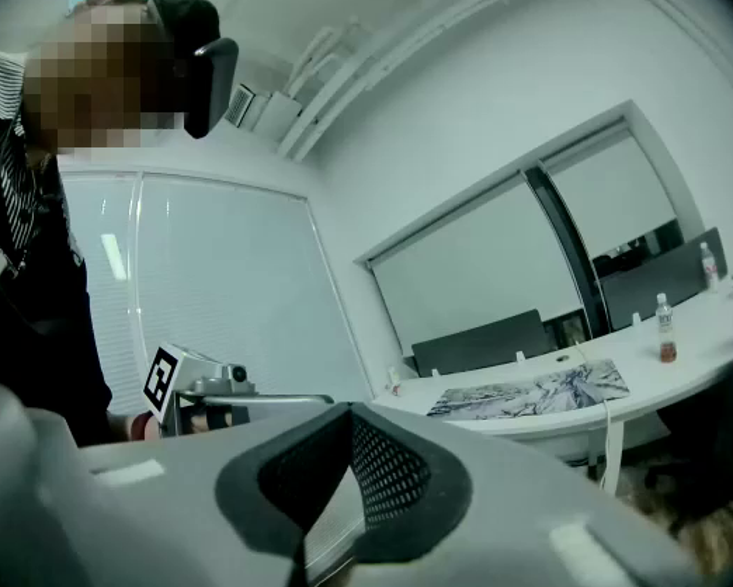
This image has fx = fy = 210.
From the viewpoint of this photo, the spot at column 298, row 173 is 156.0 cm away.
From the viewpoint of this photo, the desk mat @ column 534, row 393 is 65.1 cm away.
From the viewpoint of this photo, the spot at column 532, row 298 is 106.0 cm away.
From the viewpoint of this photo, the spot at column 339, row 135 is 161.3 cm away.
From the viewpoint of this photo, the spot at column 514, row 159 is 90.4 cm away.
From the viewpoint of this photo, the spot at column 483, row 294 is 124.0 cm away.
